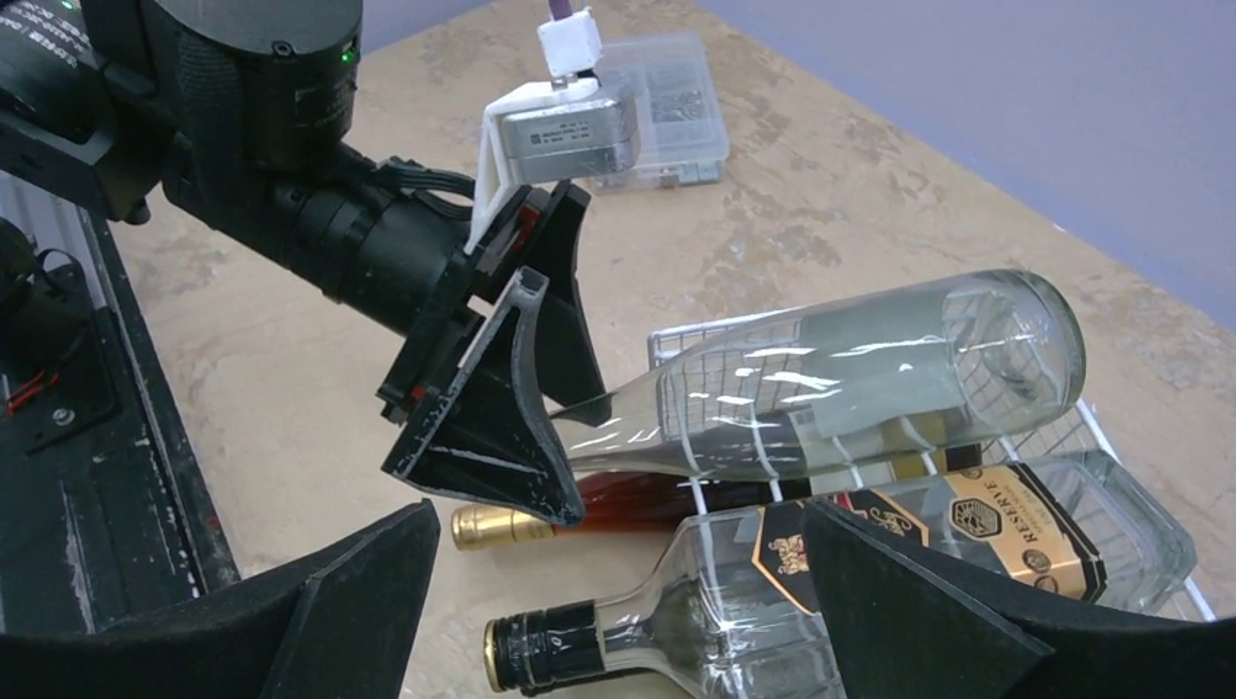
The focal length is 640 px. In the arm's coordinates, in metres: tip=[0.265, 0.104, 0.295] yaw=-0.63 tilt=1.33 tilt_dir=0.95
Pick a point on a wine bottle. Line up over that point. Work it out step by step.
Wine bottle: pixel (633, 501)
Spot straight below the gripper: (640, 628)
Gap right in the picture ≈ -0.006 m
Gap up in the picture ≈ 0.092 m
Picture right, in the arm's axes = (cos(yaw), sin(yaw)) = (cos(-0.63), sin(-0.63)) = (0.808, -0.589)
Picture up, in the arm's axes = (-sin(yaw), cos(yaw)) = (0.589, 0.808)
Move = gap right × picture right + gap up × picture up = -0.006 × (0.808, -0.589) + 0.092 × (0.589, 0.808) = (0.049, 0.078) m
Target = tip + move = (0.265, 0.104) + (0.049, 0.078) = (0.314, 0.182) m
Distance to move = √(0.049² + 0.078²) = 0.092 m
Already lined up (within 0.02 m)? 0.092 ≥ 0.02, so no
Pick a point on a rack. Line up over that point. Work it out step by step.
Rack: pixel (1074, 433)
Spot straight below the gripper: (640, 628)
Gap right in the picture ≈ 0.213 m
Gap up in the picture ≈ 0.085 m
Picture right, in the arm's axes = (cos(yaw), sin(yaw)) = (cos(-0.63), sin(-0.63)) = (0.808, -0.589)
Picture up, in the arm's axes = (-sin(yaw), cos(yaw)) = (0.589, 0.808)
Move = gap right × picture right + gap up × picture up = 0.213 × (0.808, -0.589) + 0.085 × (0.589, 0.808) = (0.222, -0.057) m
Target = tip + move = (0.265, 0.104) + (0.222, -0.057) = (0.487, 0.047) m
Distance to move = √(0.222² + (-0.057)²) = 0.229 m
Already lined up (within 0.02 m)? 0.229 ≥ 0.02, so no
